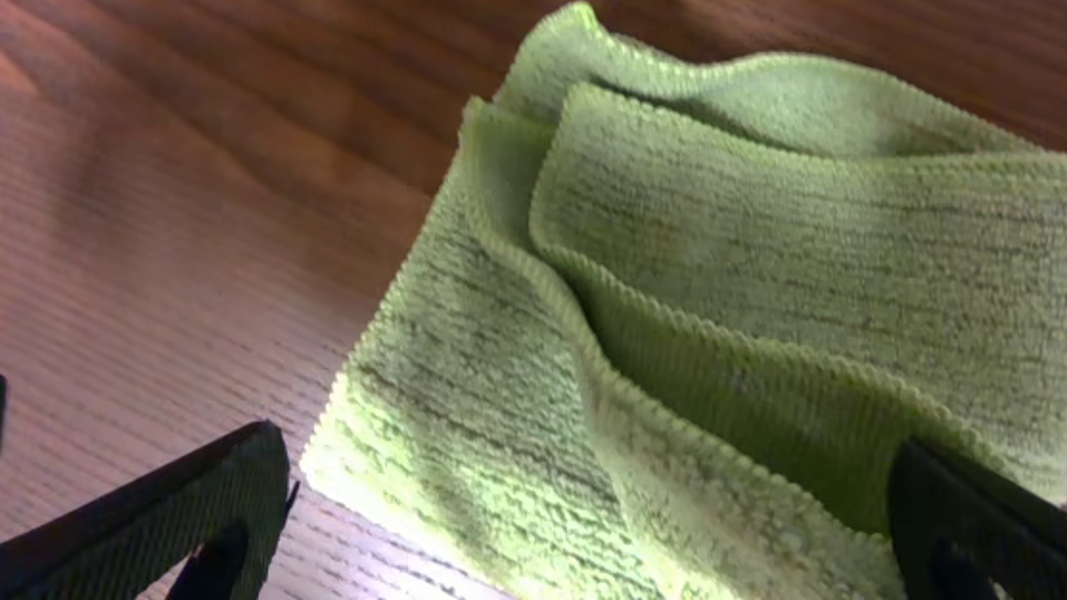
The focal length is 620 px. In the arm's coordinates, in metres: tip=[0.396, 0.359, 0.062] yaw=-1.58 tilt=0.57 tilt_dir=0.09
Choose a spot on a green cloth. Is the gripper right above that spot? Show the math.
Green cloth: at (801, 294)
Where the gripper would land: (597, 436)
Gap right in the picture ~ 0.047 m
Gap up in the picture ~ 0.031 m
Picture right, in the arm's axes = (cos(yaw), sin(yaw)) = (cos(-1.58), sin(-1.58)) = (-0.009, -1.000)
Picture up, in the arm's axes = (-sin(yaw), cos(yaw)) = (1.000, -0.009)
Move = gap right * picture right + gap up * picture up = 0.047 * (-0.009, -1.000) + 0.031 * (1.000, -0.009) = (0.031, -0.047) m
Target = tip + move = (0.396, 0.359) + (0.031, -0.047) = (0.427, 0.312) m
Distance to move = sqrt(0.031**2 + (-0.047)**2) = 0.056 m
Lined up (within 0.02 m)? 0.056 >= 0.02, so no
